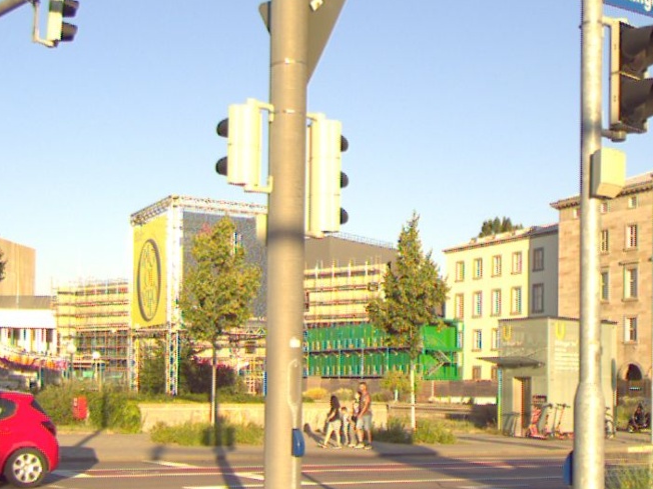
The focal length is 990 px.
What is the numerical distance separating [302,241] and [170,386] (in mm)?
32147

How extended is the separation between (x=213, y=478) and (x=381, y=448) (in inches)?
414

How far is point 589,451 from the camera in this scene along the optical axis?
4.98m

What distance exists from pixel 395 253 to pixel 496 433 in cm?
829

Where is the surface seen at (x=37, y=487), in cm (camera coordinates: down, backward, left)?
(352, -1449, 437)

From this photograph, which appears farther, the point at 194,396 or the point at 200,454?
the point at 194,396

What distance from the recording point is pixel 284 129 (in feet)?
23.4

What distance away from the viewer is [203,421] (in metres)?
28.7

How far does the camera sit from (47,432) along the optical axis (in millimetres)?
14785

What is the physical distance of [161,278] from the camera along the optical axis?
4421 centimetres

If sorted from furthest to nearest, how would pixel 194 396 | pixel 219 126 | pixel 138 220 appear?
pixel 138 220 → pixel 194 396 → pixel 219 126

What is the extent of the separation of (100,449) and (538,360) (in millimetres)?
17900

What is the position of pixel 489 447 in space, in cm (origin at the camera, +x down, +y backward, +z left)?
(564, -2815, -469)

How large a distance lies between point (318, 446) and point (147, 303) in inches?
629

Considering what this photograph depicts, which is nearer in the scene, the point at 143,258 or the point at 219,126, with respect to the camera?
the point at 219,126

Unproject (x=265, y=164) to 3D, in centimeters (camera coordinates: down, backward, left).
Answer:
(-54, -710, 43)

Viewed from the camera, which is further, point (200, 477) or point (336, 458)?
point (336, 458)

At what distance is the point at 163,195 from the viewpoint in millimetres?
39630

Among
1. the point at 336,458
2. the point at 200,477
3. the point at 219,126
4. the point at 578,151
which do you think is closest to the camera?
the point at 578,151

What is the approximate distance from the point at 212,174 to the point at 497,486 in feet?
33.8

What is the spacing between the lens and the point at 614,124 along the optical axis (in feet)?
17.3

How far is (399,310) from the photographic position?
31.2m

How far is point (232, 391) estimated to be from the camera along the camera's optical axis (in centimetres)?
3878
